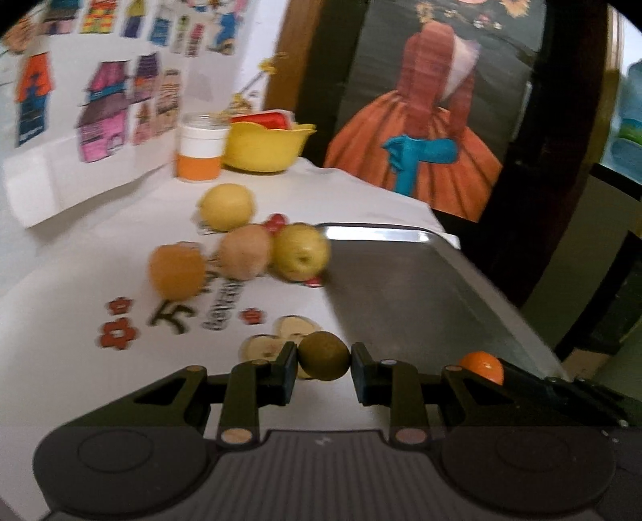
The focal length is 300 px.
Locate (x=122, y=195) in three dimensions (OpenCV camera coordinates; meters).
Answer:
(-0.261, -0.108, 0.312)

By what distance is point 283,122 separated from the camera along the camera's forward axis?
486 millimetres

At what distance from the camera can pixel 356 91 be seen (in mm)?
768

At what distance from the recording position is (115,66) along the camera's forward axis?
0.192m

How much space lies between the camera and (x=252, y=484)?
1.72 inches

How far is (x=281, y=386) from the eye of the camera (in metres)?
0.101

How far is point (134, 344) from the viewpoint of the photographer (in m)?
0.170

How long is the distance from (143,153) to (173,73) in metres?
0.131

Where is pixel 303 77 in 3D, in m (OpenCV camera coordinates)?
(-0.046, -0.474, 0.586)

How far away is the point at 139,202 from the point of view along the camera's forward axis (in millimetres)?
336

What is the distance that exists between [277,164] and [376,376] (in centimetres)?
50.3

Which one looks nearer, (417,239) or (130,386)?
(130,386)

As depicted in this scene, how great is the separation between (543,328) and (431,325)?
2.398 feet

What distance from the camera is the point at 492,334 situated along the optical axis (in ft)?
0.885

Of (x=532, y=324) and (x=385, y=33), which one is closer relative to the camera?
(x=385, y=33)

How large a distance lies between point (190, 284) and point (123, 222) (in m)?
0.174

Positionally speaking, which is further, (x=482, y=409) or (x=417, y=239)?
(x=417, y=239)

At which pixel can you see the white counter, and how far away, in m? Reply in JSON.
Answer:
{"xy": [120, 385], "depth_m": 0.142}
